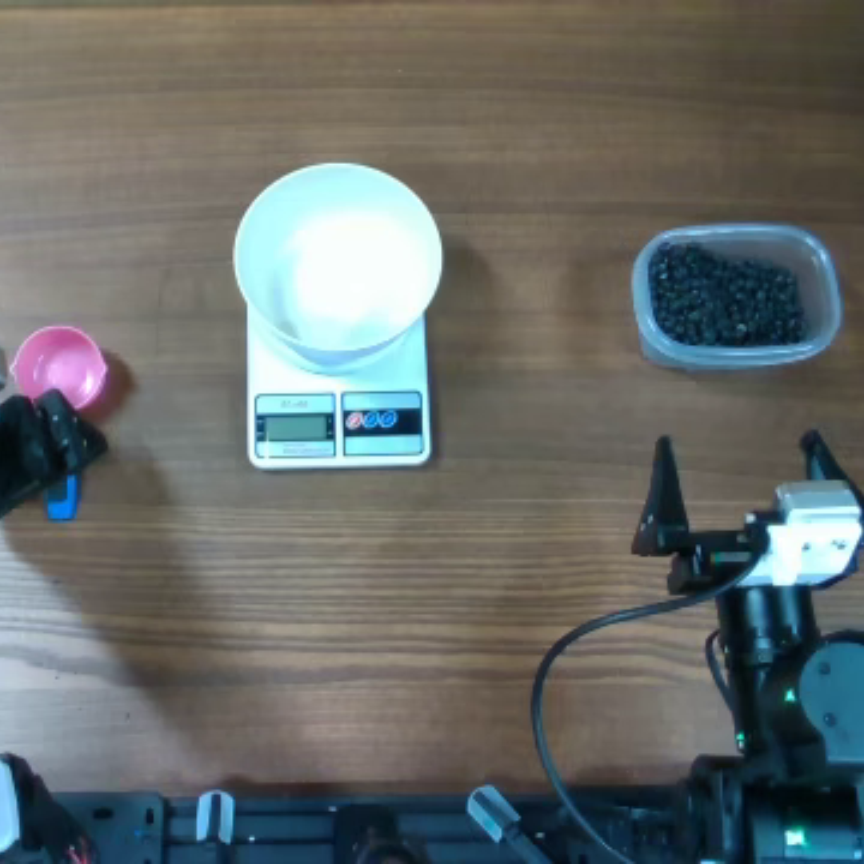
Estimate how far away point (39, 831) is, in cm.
70.7
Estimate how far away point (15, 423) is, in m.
0.806
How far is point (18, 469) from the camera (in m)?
0.804
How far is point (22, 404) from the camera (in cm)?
80.5
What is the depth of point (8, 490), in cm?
80.6
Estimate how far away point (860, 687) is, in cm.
58.5
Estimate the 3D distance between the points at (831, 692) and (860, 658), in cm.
2.6
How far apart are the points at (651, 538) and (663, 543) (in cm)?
0.8
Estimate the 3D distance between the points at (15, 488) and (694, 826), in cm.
51.9
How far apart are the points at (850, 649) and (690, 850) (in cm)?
20.9
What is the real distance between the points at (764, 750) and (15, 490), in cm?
53.1
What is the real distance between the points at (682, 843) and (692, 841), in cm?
1.4
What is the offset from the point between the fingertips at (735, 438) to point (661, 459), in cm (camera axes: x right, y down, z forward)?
-5.4, 1.4, -1.2
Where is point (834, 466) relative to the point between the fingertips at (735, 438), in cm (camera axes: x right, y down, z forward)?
5.2, 1.8, -3.0
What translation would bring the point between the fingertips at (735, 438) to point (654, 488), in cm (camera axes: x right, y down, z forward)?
-5.5, 3.4, 0.0
